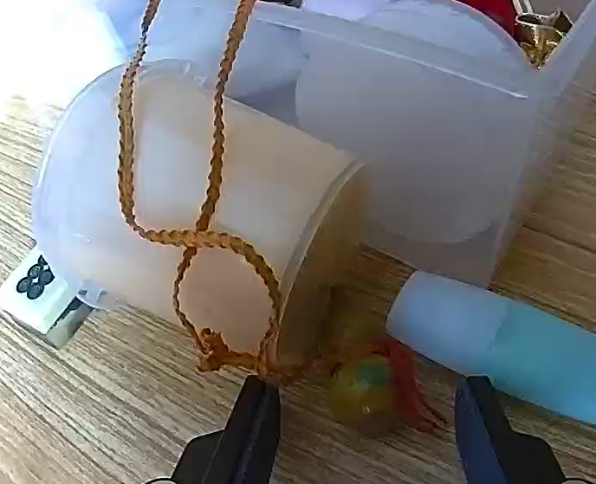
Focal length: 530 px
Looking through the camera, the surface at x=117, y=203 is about 0.11 m away.
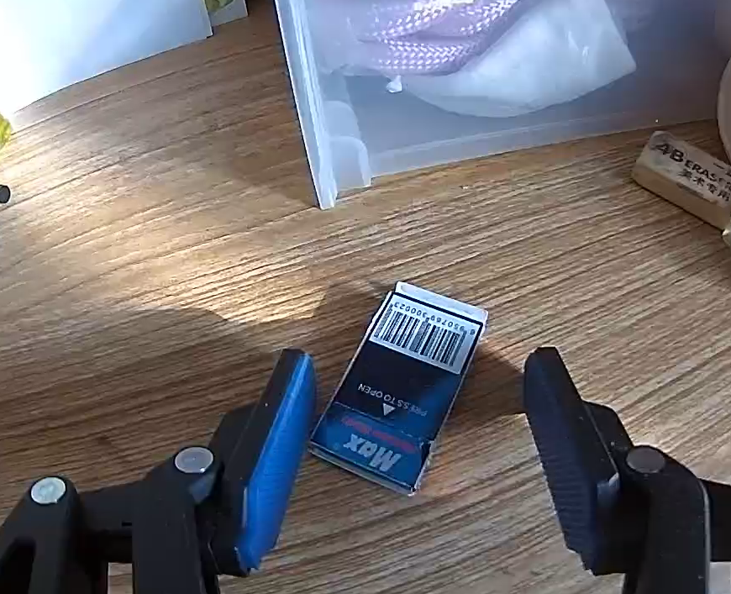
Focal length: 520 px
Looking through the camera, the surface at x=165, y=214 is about 0.17 m away.
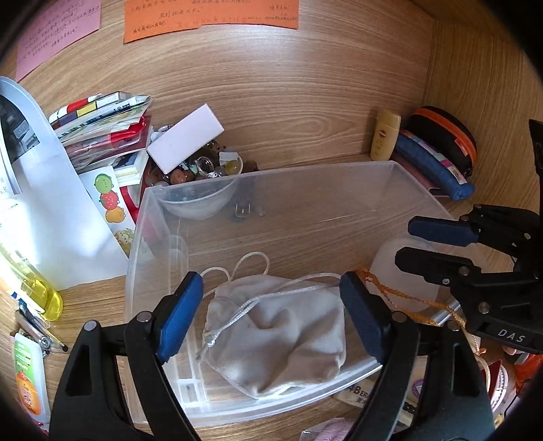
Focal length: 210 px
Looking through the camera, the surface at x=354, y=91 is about 0.27 m away.
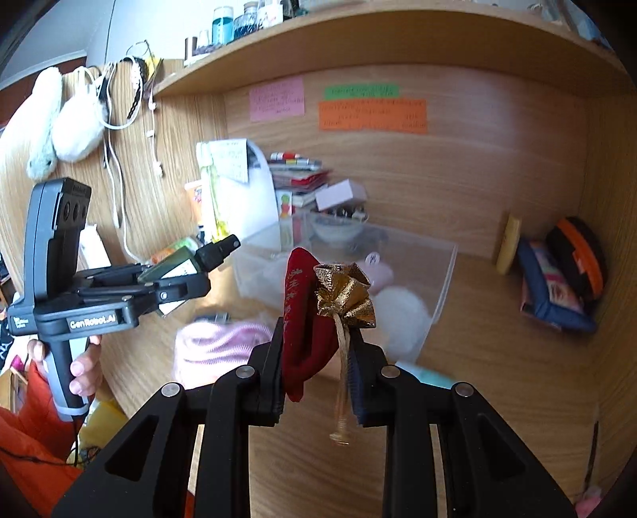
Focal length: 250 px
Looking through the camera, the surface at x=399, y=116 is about 0.35 m away.
